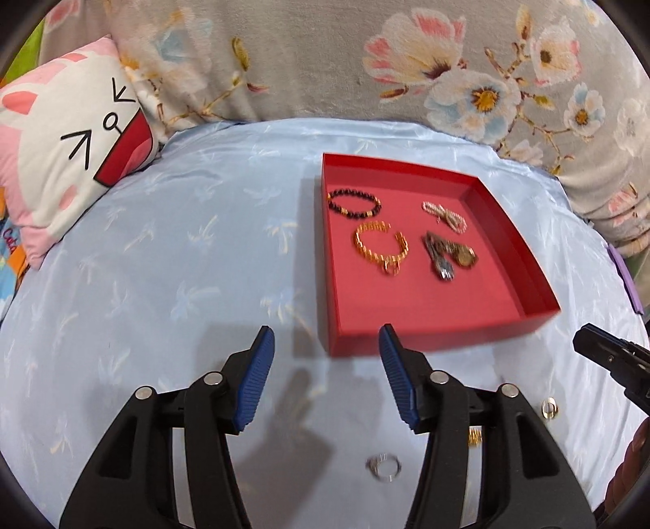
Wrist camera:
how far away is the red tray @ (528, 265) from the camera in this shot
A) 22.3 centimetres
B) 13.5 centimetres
A
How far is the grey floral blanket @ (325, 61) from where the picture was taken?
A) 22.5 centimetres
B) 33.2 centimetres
B
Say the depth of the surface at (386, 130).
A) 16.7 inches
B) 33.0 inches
A
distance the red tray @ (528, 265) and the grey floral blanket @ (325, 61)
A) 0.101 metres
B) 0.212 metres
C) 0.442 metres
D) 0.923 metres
C
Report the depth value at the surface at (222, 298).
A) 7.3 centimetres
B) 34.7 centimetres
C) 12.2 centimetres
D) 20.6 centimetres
D
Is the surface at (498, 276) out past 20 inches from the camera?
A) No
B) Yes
A
